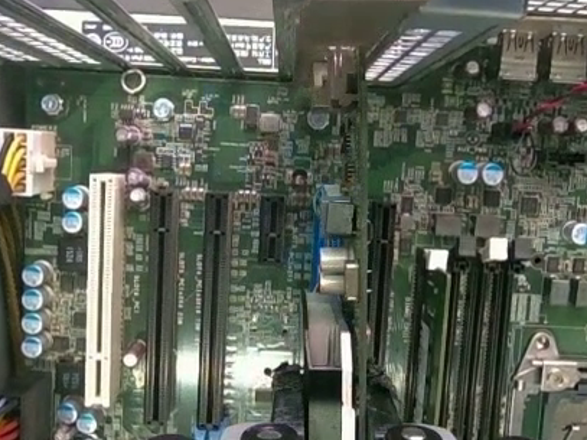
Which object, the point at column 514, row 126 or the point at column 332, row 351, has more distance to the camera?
The point at column 514, row 126.
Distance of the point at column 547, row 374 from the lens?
Approx. 222 millimeters.
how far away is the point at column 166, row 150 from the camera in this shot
Approx. 214 millimeters.
